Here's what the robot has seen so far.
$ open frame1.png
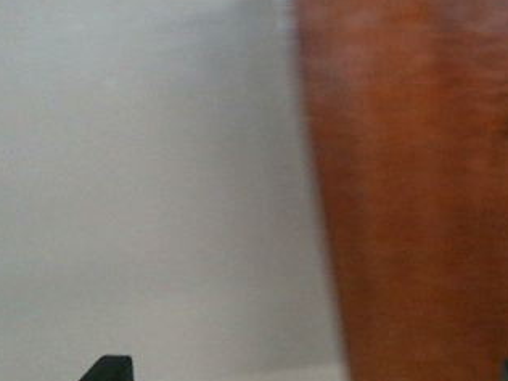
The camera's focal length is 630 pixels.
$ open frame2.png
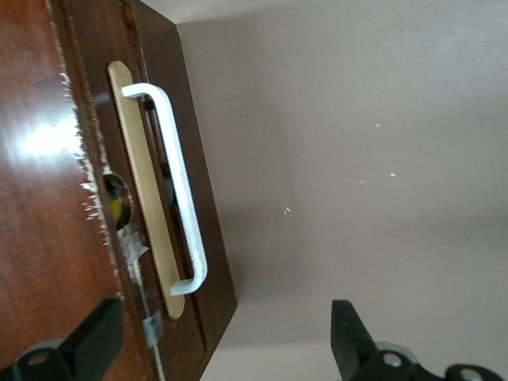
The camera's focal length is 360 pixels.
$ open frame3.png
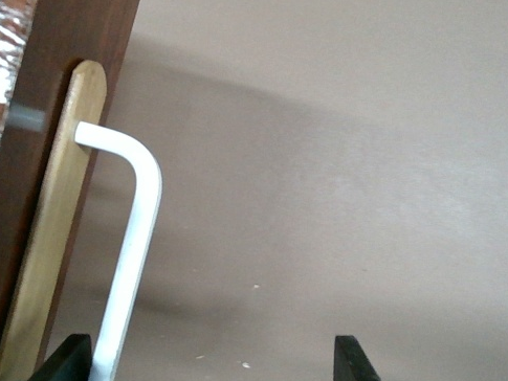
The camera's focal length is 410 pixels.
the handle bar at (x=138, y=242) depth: 129mm
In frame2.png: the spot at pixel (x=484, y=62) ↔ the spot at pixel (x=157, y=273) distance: 361mm
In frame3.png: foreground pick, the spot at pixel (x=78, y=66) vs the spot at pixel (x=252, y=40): The spot at pixel (x=78, y=66)
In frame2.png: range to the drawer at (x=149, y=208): 270mm
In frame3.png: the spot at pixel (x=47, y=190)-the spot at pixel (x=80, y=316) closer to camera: The spot at pixel (x=47, y=190)
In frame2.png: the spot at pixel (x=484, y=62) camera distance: 347mm
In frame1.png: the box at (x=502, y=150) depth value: 397mm
